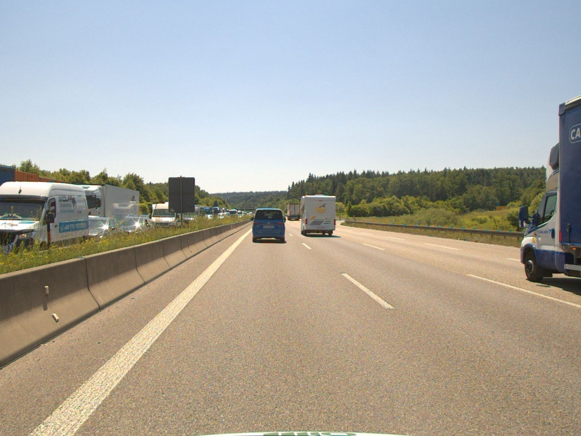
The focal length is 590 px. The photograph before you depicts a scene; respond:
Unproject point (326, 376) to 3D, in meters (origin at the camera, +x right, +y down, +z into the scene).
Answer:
(0.35, 1.43, 5.57)

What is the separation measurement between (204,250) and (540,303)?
15.1 m

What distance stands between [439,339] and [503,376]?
5.37 feet

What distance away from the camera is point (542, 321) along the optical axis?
339 inches

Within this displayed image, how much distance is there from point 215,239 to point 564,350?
24990 mm

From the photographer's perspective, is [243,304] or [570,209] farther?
[570,209]

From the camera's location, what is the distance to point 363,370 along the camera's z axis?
224 inches

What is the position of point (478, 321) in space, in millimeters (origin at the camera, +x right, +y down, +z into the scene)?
(2720, 1421, 8550)

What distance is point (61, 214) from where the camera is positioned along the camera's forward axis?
19.1m

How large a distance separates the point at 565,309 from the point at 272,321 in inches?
197

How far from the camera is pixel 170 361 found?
5995 mm

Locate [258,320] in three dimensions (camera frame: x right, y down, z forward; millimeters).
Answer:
(-457, 1377, 8249)

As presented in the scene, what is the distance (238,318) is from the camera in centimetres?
841

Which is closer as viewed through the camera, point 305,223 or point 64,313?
point 64,313

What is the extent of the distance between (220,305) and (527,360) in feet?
16.6

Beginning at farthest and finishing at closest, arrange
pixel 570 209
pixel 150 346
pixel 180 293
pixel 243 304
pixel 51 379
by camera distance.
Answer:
pixel 570 209 > pixel 180 293 > pixel 243 304 > pixel 150 346 > pixel 51 379

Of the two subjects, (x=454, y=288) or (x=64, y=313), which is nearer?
(x=64, y=313)

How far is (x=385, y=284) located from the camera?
1276 centimetres

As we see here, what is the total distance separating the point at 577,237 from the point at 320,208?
3068cm

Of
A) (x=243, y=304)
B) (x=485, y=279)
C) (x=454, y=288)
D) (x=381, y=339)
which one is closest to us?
(x=381, y=339)

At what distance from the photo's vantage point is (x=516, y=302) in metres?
10.4

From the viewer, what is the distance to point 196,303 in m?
9.93

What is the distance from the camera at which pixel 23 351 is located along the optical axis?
241 inches
